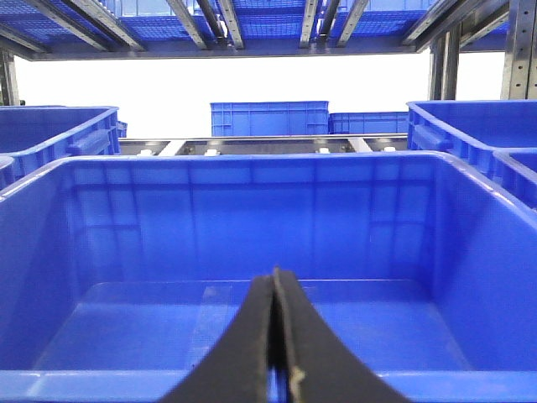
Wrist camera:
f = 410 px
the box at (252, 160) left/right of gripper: Left.
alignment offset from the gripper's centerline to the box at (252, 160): Left 1 in, down 2 in.
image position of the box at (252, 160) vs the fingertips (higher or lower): Higher.
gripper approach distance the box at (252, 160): 13 in.
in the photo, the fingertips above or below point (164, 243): Below.
